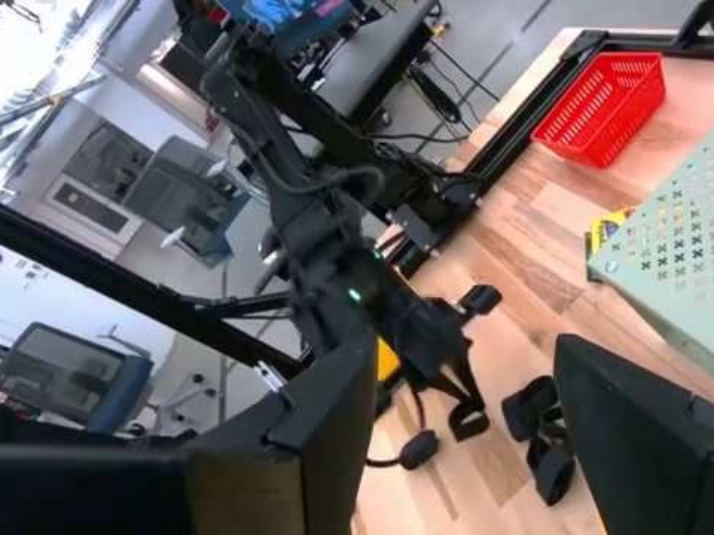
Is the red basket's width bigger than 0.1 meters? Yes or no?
yes
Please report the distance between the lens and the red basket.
around 0.583 meters
